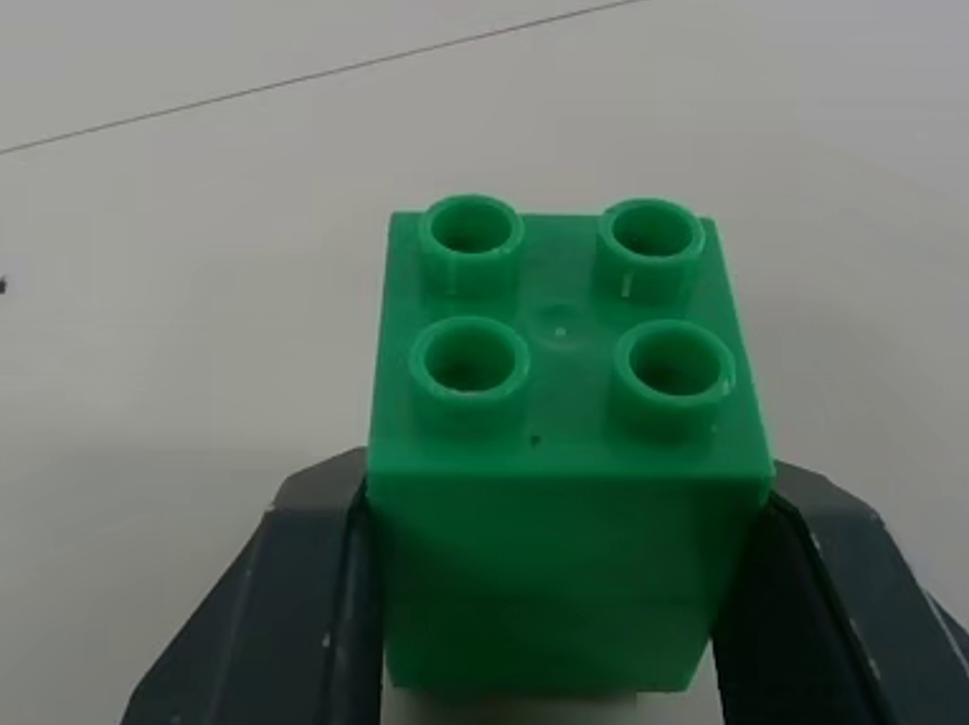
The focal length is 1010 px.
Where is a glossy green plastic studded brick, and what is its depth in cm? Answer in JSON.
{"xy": [556, 444], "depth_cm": 7.8}
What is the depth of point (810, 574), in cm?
7.2
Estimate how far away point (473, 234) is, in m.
0.093
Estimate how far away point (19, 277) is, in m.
0.145
